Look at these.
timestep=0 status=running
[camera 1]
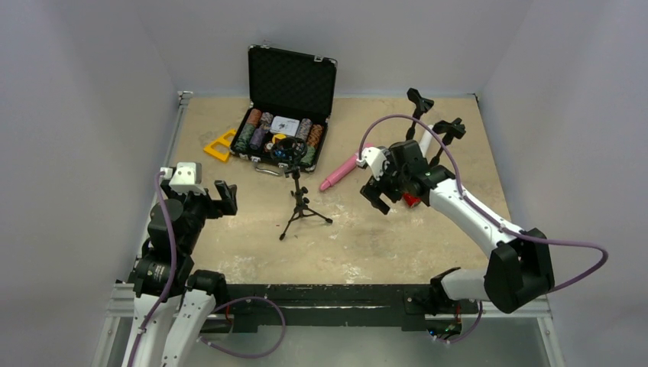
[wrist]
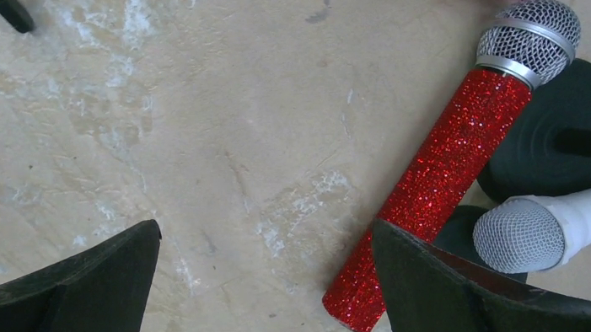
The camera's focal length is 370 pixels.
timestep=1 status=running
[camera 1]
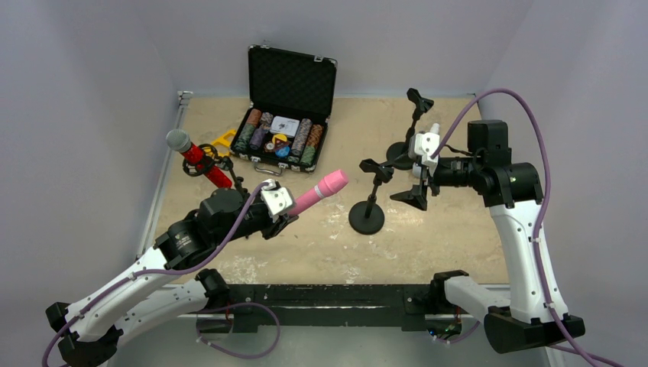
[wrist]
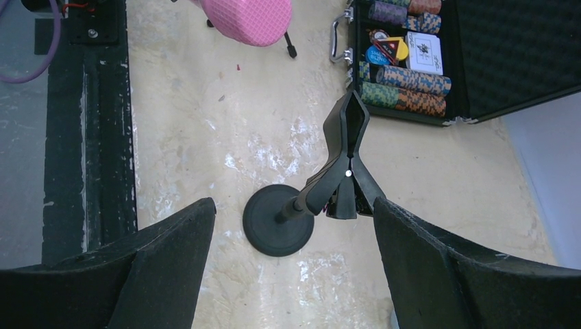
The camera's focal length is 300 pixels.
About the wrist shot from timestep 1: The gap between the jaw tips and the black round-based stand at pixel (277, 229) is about 30.5 cm.
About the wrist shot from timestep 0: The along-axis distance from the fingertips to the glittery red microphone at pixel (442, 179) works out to 7.4 cm.
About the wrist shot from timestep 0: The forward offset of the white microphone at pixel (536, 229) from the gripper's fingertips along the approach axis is 4.5 cm.
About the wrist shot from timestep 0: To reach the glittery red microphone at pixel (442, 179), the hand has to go right.
